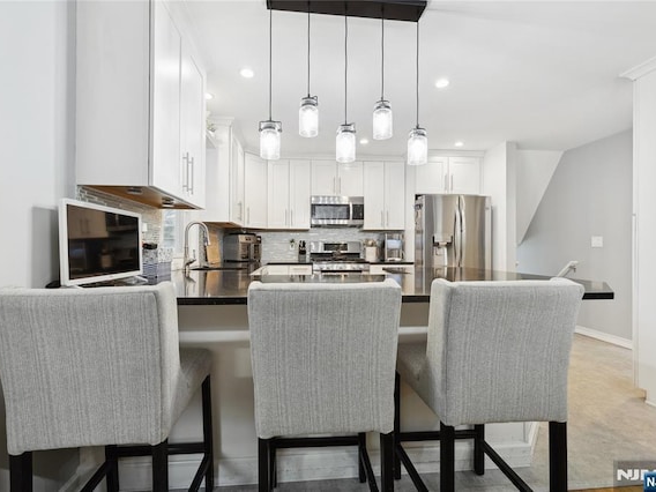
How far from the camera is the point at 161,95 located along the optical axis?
154 cm

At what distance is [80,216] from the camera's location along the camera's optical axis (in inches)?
49.6

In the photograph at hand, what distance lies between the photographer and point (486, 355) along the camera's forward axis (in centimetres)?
111

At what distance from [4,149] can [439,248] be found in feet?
13.3

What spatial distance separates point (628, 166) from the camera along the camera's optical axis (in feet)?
12.5

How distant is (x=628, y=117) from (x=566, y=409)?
11.9 feet

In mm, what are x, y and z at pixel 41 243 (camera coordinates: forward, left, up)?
(1270, 1099, 11)

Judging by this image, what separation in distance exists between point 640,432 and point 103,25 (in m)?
3.64

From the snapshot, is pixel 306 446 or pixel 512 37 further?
pixel 512 37

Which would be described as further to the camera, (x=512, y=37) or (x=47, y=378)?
(x=512, y=37)

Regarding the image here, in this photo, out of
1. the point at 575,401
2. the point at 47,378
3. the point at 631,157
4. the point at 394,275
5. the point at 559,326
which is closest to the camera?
the point at 47,378

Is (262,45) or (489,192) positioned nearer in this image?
(262,45)

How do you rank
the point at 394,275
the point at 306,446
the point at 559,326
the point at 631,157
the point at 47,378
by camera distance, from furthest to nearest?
the point at 631,157
the point at 394,275
the point at 306,446
the point at 559,326
the point at 47,378

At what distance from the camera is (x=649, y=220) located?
2.48m

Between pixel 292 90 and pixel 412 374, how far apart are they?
2322 mm

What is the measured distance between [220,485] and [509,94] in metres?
3.38

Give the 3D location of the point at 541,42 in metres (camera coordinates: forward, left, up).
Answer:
(2.16, -1.32, 1.27)

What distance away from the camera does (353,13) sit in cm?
183

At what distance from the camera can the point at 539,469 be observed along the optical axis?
1783 millimetres

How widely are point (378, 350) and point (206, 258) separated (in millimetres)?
2487

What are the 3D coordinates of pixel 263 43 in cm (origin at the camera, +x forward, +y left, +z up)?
(211, 40, 126)

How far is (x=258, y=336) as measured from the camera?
1.01 meters

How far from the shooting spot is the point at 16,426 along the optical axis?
93 cm
